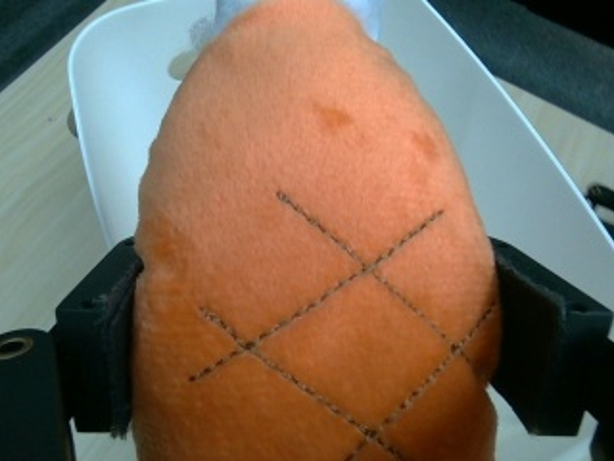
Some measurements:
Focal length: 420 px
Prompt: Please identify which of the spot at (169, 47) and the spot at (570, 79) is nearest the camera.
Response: The spot at (169, 47).

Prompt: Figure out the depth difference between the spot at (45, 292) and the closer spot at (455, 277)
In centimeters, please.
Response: 20.6 centimetres.

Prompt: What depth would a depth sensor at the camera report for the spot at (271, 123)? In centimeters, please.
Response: 6.9 centimetres.

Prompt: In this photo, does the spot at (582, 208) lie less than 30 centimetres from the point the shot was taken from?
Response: Yep.

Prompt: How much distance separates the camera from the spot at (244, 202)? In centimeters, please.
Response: 6.7 centimetres.

